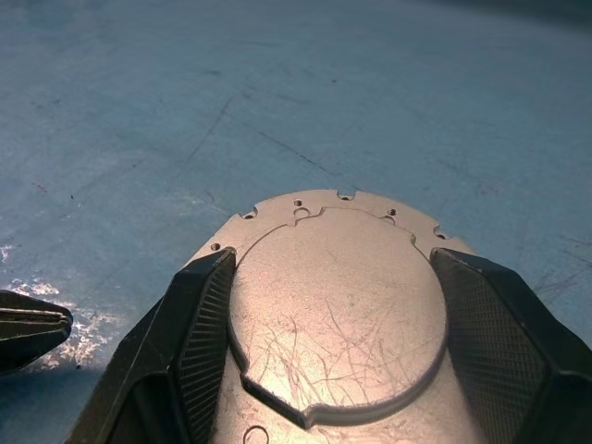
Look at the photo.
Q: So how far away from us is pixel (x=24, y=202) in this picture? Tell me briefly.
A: The estimated depth of pixel (x=24, y=202) from the camera is 17.6 cm.
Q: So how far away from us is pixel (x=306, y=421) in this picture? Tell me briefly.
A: The estimated depth of pixel (x=306, y=421) from the camera is 7.8 cm.
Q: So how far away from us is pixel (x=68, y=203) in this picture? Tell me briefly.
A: The estimated depth of pixel (x=68, y=203) from the camera is 17.6 cm.
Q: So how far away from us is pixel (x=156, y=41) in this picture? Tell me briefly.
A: The estimated depth of pixel (x=156, y=41) from the camera is 30.6 cm.
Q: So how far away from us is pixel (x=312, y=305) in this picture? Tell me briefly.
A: The estimated depth of pixel (x=312, y=305) from the camera is 9.5 cm.
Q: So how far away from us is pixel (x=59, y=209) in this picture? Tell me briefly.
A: The estimated depth of pixel (x=59, y=209) from the camera is 17.4 cm.
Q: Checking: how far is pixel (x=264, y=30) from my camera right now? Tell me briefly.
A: The z-distance from the camera to pixel (x=264, y=30) is 32.6 cm.
